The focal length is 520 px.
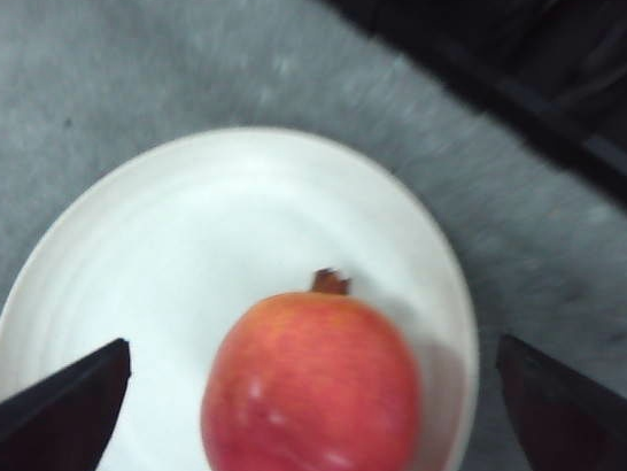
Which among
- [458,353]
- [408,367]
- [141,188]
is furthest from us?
[141,188]

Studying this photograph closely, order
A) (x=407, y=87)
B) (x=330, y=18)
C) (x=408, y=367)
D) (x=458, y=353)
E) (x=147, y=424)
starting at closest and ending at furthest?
(x=408, y=367) < (x=458, y=353) < (x=147, y=424) < (x=407, y=87) < (x=330, y=18)

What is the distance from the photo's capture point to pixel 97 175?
27.3 centimetres

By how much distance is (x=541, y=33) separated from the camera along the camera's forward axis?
252 millimetres

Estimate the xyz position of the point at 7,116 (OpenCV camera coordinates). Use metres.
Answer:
(-0.172, -0.067, 0.293)

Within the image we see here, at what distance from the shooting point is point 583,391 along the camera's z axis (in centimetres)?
9.7

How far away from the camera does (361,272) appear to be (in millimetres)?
240

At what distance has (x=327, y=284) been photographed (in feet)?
0.719

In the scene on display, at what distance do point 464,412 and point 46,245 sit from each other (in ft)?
0.626

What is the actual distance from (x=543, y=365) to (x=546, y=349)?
12.4 centimetres

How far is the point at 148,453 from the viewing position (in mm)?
220

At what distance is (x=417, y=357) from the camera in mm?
219

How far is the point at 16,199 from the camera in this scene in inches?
10.74

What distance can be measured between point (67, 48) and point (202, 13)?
8.3 cm

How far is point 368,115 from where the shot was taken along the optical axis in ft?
0.883

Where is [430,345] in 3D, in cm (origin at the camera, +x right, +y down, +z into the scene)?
(4.8, 4.5, 21.4)

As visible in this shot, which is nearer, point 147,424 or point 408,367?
point 408,367

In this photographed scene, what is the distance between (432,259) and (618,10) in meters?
0.152

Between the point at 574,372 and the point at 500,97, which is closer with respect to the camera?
the point at 574,372

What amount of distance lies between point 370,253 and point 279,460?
0.109 meters

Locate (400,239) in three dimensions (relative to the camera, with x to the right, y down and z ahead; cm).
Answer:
(3.8, 0.2, 22.9)

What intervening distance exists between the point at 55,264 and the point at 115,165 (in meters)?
0.063

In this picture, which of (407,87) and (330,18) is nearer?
(407,87)
